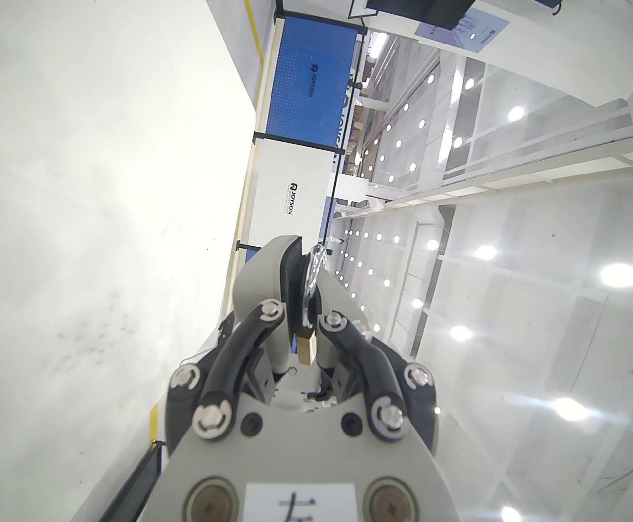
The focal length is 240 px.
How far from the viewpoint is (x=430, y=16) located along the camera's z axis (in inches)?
65.99

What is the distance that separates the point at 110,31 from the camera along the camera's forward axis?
0.153 metres

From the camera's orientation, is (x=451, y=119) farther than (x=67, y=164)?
Yes

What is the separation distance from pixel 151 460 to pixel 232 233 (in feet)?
6.859

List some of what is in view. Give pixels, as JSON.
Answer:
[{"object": "silver shackle", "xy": [312, 277]}]

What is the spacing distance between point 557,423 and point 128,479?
7.139 meters

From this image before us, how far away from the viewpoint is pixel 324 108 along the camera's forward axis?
102.69 inches

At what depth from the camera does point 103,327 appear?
225 millimetres

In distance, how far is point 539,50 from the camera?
1.890m

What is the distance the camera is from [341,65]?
2497 mm

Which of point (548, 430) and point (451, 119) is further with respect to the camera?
point (451, 119)

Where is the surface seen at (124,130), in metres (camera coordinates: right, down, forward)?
(-0.162, -0.115, 0.197)

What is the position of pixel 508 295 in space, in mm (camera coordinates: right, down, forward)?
(4843, 839, 5510)

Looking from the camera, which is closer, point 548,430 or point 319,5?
point 319,5

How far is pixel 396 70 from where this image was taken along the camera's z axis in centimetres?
875.6

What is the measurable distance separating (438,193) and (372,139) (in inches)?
164.45

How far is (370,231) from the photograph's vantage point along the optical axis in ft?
32.349

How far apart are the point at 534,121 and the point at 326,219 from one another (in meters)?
5.515
